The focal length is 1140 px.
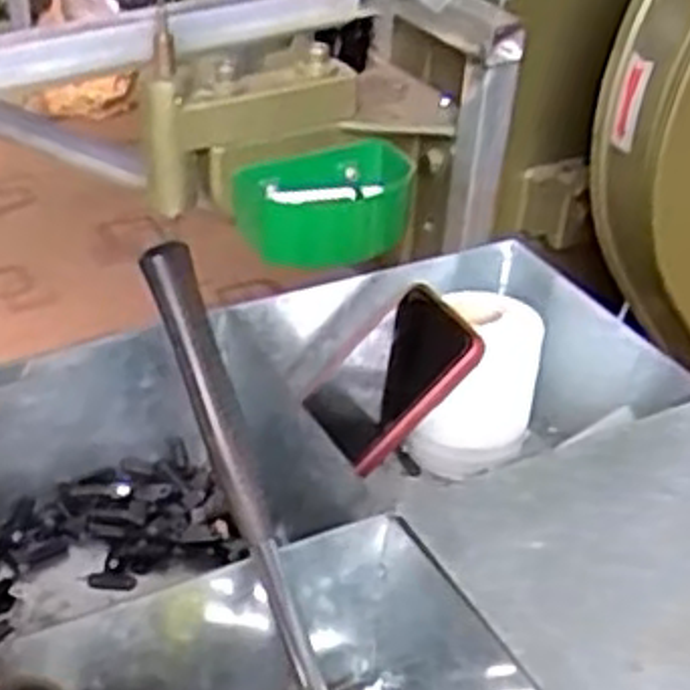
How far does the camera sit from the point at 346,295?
73.7cm

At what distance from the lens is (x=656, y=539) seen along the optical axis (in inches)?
20.60

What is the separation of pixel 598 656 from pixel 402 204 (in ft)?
1.73

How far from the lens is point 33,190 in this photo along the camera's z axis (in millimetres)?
2687

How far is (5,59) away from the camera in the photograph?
85.8 centimetres

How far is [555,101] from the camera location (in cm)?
109.7

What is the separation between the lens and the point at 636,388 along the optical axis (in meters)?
0.67

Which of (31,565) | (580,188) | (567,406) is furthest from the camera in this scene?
(580,188)

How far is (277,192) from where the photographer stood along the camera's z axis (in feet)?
3.04

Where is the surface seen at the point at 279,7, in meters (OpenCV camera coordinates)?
(-0.056, -0.267, 0.958)

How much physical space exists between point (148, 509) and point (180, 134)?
362mm

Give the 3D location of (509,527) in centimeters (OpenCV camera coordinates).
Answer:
(7.5, 8.5, 53.0)

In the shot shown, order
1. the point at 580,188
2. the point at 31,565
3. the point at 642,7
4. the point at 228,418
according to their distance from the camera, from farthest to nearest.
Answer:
1. the point at 580,188
2. the point at 642,7
3. the point at 31,565
4. the point at 228,418

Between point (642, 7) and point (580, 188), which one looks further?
point (580, 188)

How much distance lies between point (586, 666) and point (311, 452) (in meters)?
0.20

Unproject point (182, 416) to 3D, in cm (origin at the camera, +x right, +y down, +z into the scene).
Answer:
(-10.3, 4.6, 71.5)

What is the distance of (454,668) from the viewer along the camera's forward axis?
1.866ft

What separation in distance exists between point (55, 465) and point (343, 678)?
0.23 m

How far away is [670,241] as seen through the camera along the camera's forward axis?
98.8 centimetres

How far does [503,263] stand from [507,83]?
208 mm

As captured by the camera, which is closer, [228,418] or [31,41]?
[228,418]

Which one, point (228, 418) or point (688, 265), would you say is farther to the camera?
point (688, 265)

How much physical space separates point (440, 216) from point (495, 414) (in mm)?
336
